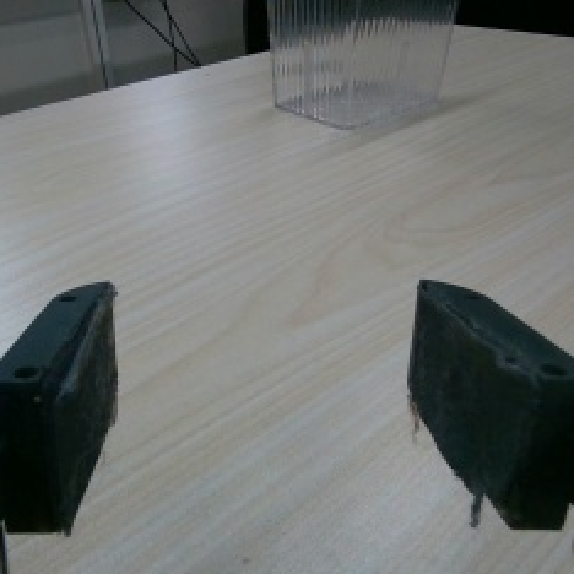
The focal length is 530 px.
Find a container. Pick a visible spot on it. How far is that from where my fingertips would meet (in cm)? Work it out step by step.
Where the fingertips would meet: pixel (268, 315), depth ≈ 11.4 cm
Container: pixel (359, 35), depth ≈ 31.7 cm
Forward = object depth - fingertip depth = 31.7 - 11.4 = 20.3 cm
Right of the fingertips ≈ 7.2 cm
Down from the fingertips ≈ -15.3 cm
Distance = √(forward² + right² + down²) = √(20.3² + 7.2² + (-15.3)²) = 26.4 cm
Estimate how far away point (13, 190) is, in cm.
30.9
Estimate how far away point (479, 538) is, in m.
0.128
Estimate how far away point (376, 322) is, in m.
0.195
